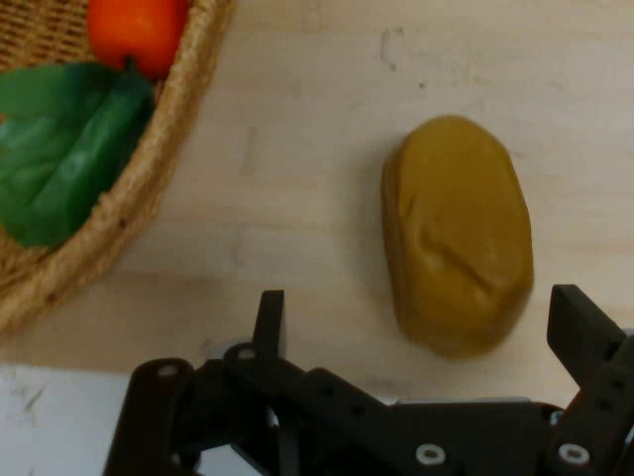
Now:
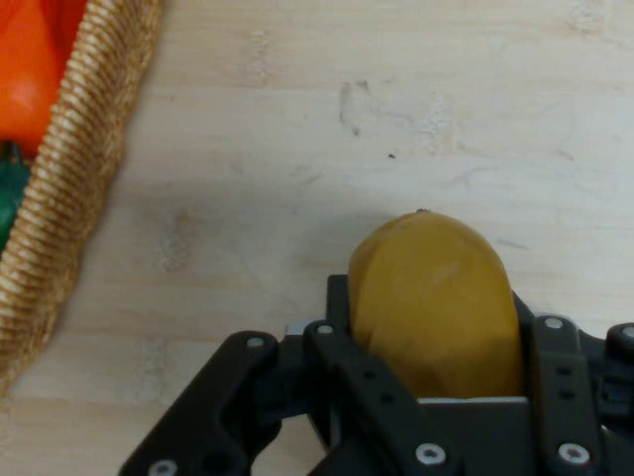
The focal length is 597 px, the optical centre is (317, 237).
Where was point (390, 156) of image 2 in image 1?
[420, 86]
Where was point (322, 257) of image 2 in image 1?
[365, 163]
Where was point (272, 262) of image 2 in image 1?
[325, 167]
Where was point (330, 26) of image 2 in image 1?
out of view
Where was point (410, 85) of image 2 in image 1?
[436, 32]
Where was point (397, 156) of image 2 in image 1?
[426, 86]
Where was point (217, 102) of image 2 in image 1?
[281, 43]
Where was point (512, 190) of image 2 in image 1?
[516, 113]
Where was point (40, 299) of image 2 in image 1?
[154, 178]
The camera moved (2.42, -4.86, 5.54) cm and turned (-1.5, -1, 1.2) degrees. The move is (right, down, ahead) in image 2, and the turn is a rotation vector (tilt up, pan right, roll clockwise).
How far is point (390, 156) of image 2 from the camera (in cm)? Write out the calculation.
Match in image 1: (420, 86)
Lens distortion: small
Corrected for the turn = (420, 86) rotated by (1.5, 1, -1.2) degrees = (428, 66)
Disparity in y = 66 - 156 = -90 px
Pixels from centre = 66 - 237 = -171 px
Depth = (focal length * move down - pixels from centre * move ahead) / disparity = (597 * (-4.86) - (-171) * 5.54) / (-90) = (-2901.42 - (-947.34)) / (-90) = -1954.08 / (-90) = 21.7 cm
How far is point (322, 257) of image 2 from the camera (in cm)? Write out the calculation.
Match in image 1: (365, 163)
Lens distortion: small
Corrected for the turn = (365, 163) rotated by (1.5, 1, -1.2) degrees = (374, 146)
Disparity in y = 146 - 257 = -111 px
Pixels from centre = 146 - 237 = -91 px
Depth = (focal length * move down - pixels from centre * move ahead) / disparity = (597 * (-4.86) - (-91) * 5.54) / (-111) = (-2901.42 - (-504.14)) / (-111) = -2397.28 / (-111) = 21.6 cm
